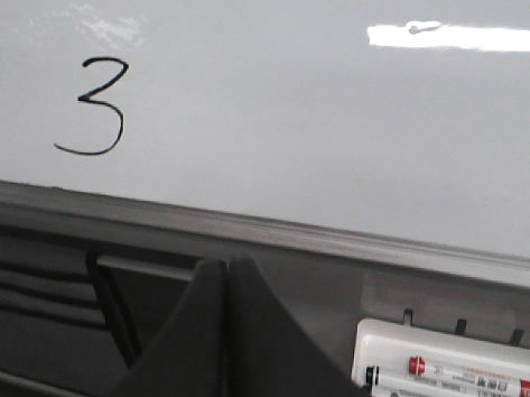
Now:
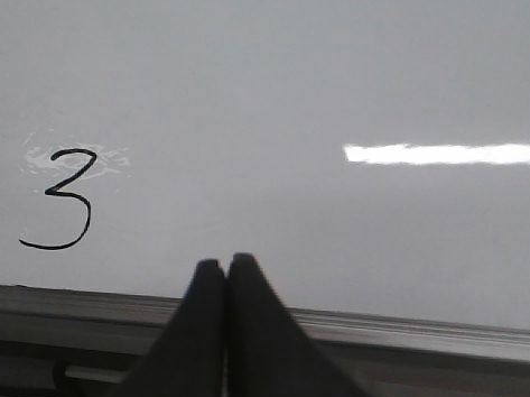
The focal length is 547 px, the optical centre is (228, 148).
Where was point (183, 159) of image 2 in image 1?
[216, 76]
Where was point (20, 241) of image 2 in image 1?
[55, 145]
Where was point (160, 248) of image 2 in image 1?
[192, 161]
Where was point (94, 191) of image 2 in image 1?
[126, 100]
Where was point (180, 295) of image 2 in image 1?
[210, 205]
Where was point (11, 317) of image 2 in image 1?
[48, 214]
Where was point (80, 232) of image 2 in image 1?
[113, 140]
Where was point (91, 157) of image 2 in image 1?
[123, 66]
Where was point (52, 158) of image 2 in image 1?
[83, 65]
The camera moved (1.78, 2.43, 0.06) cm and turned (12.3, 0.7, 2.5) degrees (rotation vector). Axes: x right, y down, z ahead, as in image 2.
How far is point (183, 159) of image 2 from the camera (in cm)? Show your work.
Match in image 1: (216, 76)
Lens distortion: small
Corrected for the turn = (216, 76) rotated by (-12.3, -0.7, -2.5) degrees = (209, 195)
Parallax in y = 195 − 159 = 36 px
Pixels from centre = 195 − 148 = 47 px
Depth = (focal length × move down − pixels from centre × move ahead) / parallax = (547 × 2.43 − 47 × 0.06) / 36 = (1329.21 − 2.82) / 36 = 1326.39 / 36 = 36.8 cm
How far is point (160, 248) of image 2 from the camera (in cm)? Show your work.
Match in image 1: (192, 161)
Lens distortion: small
Corrected for the turn = (192, 161) rotated by (-12.3, -0.7, -2.5) degrees = (187, 283)
Parallax in y = 283 − 248 = 35 px
Pixels from centre = 283 − 148 = 135 px
Depth = (focal length × move down − pixels from centre × move ahead) / parallax = (547 × 2.43 − 135 × 0.06) / 35 = (1329.21 − 8.1) / 35 = 1321.11 / 35 = 37.7 cm
